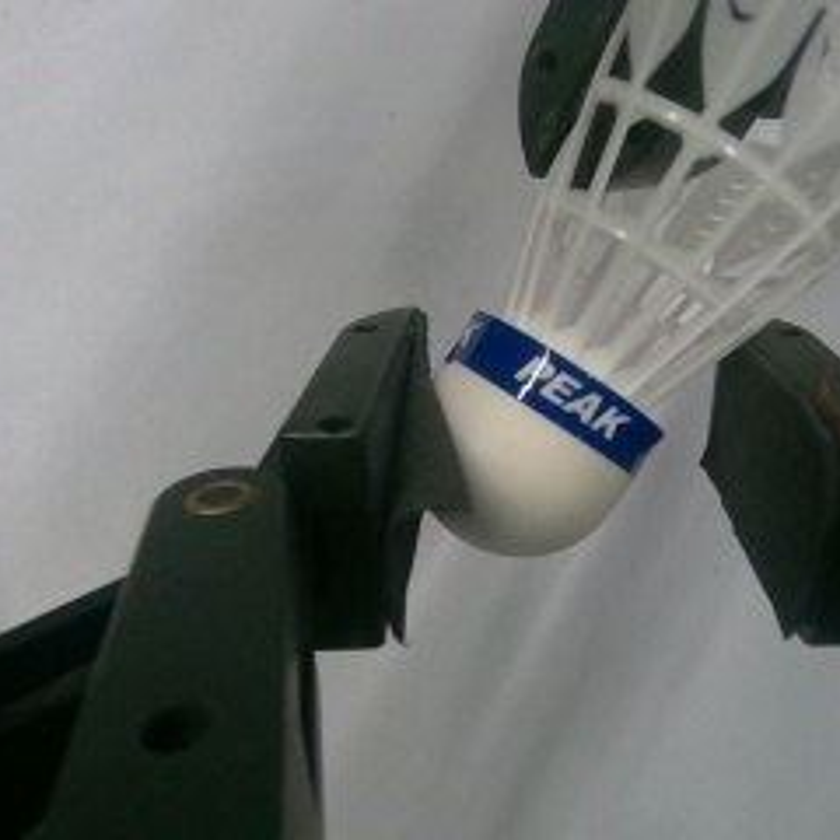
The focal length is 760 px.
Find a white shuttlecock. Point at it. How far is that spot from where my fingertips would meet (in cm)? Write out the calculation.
Where the fingertips would meet: pixel (566, 387), depth ~ 10.8 cm
White shuttlecock: pixel (670, 264), depth ~ 7.6 cm
Ahead = object depth - fingertip depth = 7.6 - 10.8 = -3.2 cm
Right of the fingertips ~ 0.9 cm
Down from the fingertips ~ -1.1 cm
Total distance = sqrt(ahead**2 + right**2 + down**2) = sqrt((-3.2)**2 + 0.9**2 + (-1.1)**2) = 3.5 cm
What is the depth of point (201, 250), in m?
0.158
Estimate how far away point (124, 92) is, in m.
0.163
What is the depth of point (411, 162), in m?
0.163
